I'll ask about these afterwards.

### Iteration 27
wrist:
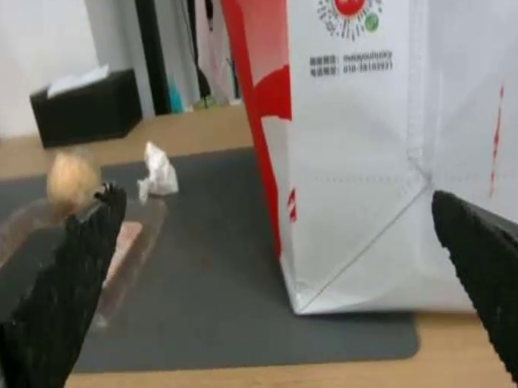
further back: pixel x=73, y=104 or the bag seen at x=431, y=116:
Pixel x=73, y=104.
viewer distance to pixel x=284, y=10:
27 centimeters.
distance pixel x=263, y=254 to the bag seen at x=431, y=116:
21 centimeters.

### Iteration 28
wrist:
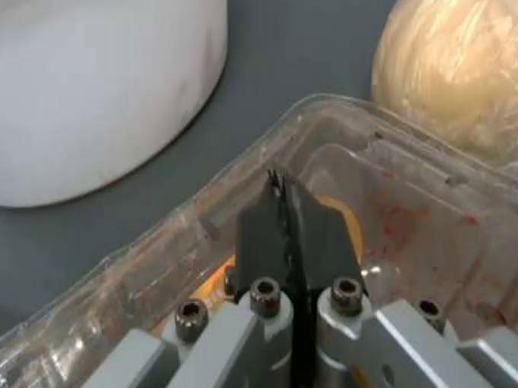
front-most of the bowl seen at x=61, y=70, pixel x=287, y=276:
Pixel x=287, y=276.
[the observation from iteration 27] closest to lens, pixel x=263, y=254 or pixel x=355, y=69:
Pixel x=355, y=69.

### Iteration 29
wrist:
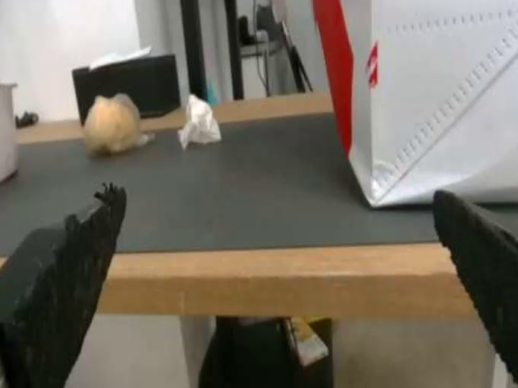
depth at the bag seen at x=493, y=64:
23 centimeters.
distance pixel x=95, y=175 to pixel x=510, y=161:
42 centimeters.
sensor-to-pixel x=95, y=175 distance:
45 centimeters.

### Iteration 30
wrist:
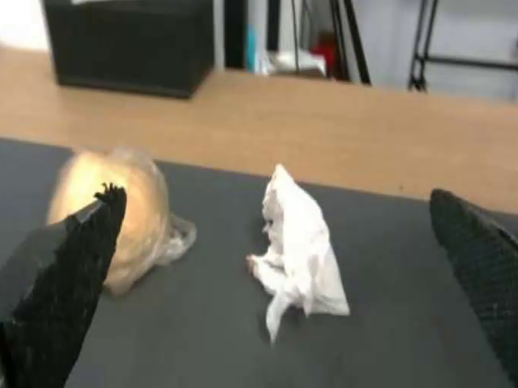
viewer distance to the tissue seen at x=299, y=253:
24 centimeters.
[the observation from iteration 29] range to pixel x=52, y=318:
8 centimeters.
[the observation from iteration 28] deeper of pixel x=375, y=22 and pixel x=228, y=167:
Pixel x=375, y=22.
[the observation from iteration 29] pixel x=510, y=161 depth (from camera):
24 centimeters.
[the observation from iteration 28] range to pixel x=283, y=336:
9 centimeters.
